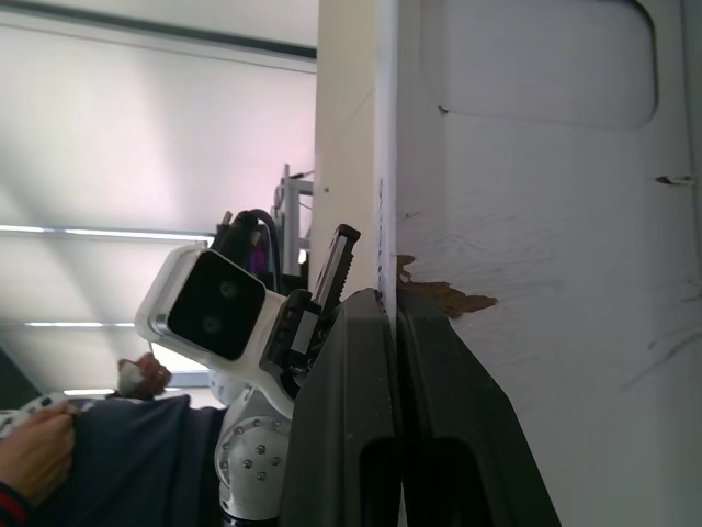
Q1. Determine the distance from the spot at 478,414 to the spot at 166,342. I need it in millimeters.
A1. 156 millimeters.

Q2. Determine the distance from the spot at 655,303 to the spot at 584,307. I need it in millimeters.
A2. 27 millimeters.

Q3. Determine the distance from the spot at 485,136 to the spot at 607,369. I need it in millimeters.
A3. 74 millimeters.

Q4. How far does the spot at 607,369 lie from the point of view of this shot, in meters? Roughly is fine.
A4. 0.12 meters.

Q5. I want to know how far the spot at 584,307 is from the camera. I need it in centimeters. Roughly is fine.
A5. 12 centimeters.

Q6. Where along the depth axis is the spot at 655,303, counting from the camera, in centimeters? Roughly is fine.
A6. 13 centimeters.

